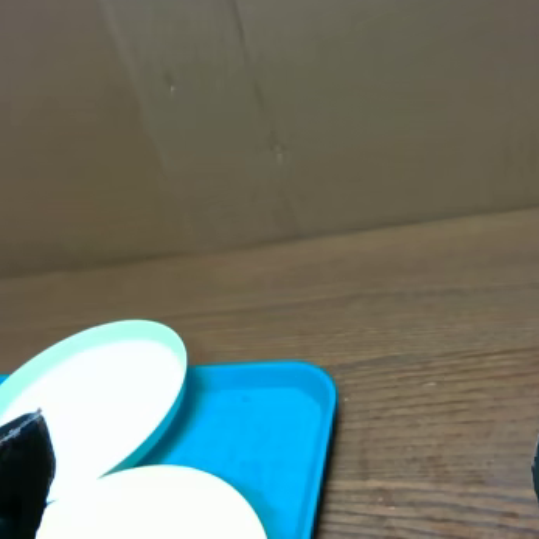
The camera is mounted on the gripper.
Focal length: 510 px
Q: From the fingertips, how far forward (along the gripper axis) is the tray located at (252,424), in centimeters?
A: Looks like 21.2 cm.
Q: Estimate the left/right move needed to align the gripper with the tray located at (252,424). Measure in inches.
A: 1.2 in left, more or less.
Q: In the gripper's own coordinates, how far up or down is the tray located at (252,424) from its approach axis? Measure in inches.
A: It's 7.6 in down.
